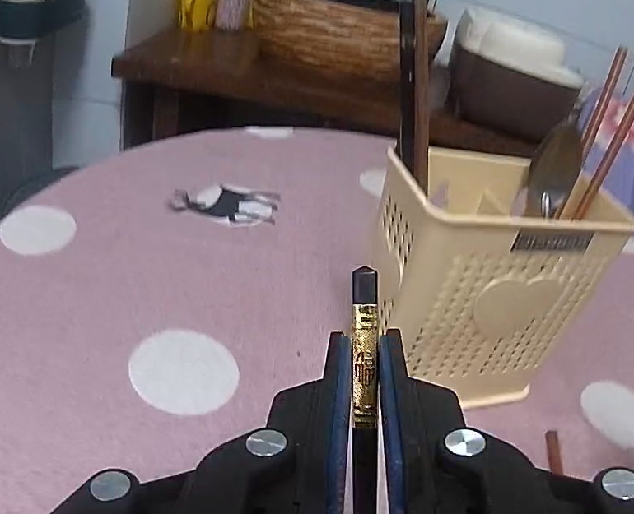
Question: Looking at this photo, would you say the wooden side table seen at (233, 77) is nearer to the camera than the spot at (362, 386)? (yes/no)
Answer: No

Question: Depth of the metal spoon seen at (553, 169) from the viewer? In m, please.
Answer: 0.28

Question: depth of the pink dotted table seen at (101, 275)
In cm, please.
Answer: 36

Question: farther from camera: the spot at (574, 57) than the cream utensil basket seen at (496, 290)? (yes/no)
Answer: Yes

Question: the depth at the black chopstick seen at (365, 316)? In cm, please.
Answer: 12

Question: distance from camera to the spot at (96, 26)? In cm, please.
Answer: 81

